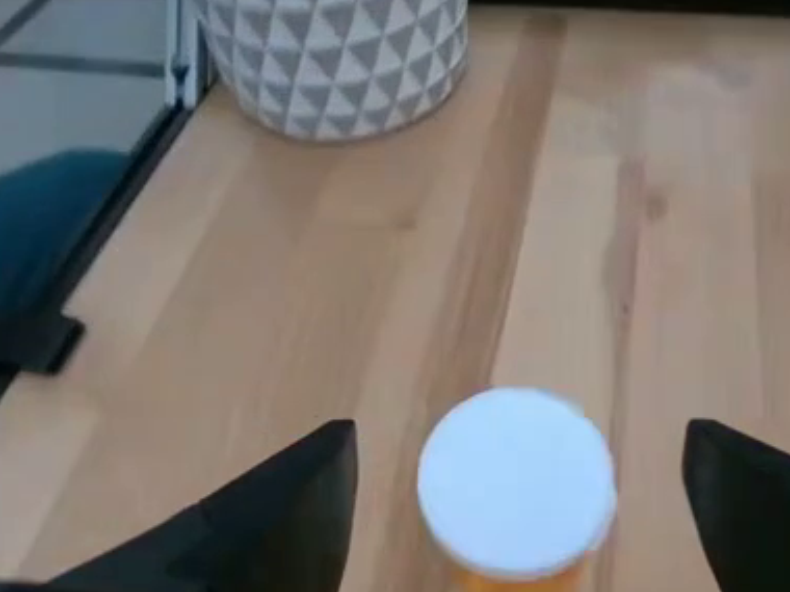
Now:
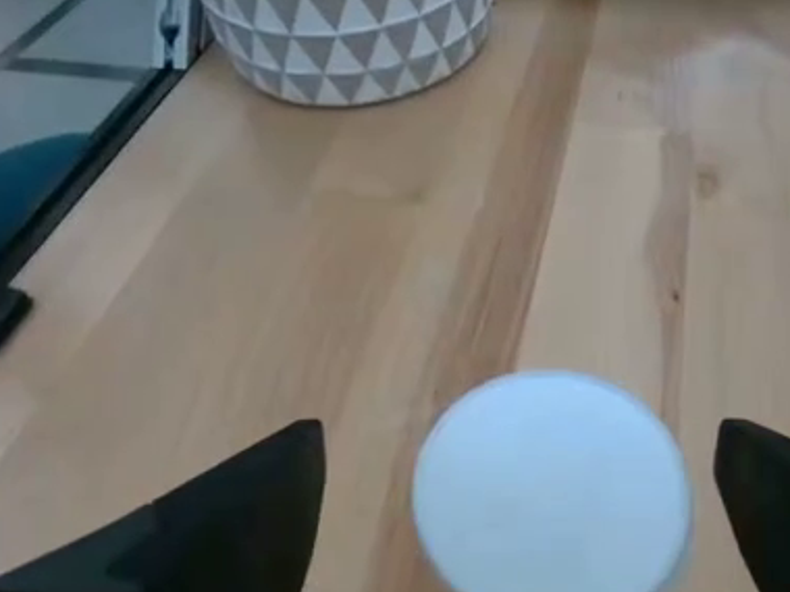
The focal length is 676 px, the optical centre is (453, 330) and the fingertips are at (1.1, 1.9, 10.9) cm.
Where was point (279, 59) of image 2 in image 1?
[283, 102]
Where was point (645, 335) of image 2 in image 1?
[601, 345]
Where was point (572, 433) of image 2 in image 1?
[532, 438]
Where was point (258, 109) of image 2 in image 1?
[264, 145]
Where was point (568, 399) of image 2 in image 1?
[529, 412]
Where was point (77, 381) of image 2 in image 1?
[131, 394]
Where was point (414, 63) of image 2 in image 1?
[401, 102]
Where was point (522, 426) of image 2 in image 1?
[495, 434]
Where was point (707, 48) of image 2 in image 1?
[658, 79]
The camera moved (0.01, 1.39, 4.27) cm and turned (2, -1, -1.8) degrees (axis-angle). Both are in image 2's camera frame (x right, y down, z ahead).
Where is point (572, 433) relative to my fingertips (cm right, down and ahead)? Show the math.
Same point in image 1: (532, 438)
Lens distortion: small
With the camera's turn undone = (532, 438) rotated by (-2, 1, 1.8) degrees = (541, 465)
Disparity in y = 465 - 433 = 32 px
Pixels from centre = 465 - 330 = 135 px
Depth = (focal length · move down - pixels from centre · move ahead) / disparity = (676 · 1.39 - 135 · 4.27) / 32 = (939.64 - 576.45) / 32 = 363.19 / 32 = 11.3 cm
Right of the camera = (x - centre x) · depth / focal length = (572 - 453) · 11.3 / 676 = 2.0 cm
Down from the camera = (y - centre y) · depth / focal length = (433 - 330) · 11.3 / 676 = 1.7 cm
Offset = (right, down, depth) - fingertips = (2.0, 1.7, 11.3) - (1.1, 1.9, 10.9) = (0.9, -0.2, 0.4) cm
If I closed now, would that point be between the fingertips? yes
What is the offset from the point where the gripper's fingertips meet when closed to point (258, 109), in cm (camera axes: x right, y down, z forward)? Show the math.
Same point in image 1: (264, 145)
Lens distortion: small
With the camera's turn undone = (264, 145) rotated by (-2, 1, 1.8) degrees = (284, 165)
Disparity in y = 165 - 109 = 56 px
Pixels from centre = 165 - 330 = -165 px
Depth = (focal length · move down - pixels from centre · move ahead) / disparity = (676 · 1.39 - (-165) · 4.27) / 56 = (939.64 - (-704.55)) / 56 = 1644.19 / 56 = 29.4 cm
Right of the camera = (x - centre x) · depth / focal length = (258 - 453) · 29.4 / 676 = -8.5 cm
Down from the camera = (y - centre y) · depth / focal length = (109 - 330) · 29.4 / 676 = -9.6 cm
Offset = (right, down, depth) - fingertips = (-8.5, -9.6, 29.4) - (1.1, 1.9, 10.9) = (-9.6, -11.5, 18.5) cm
If I closed now, would that point be between the fingertips? no
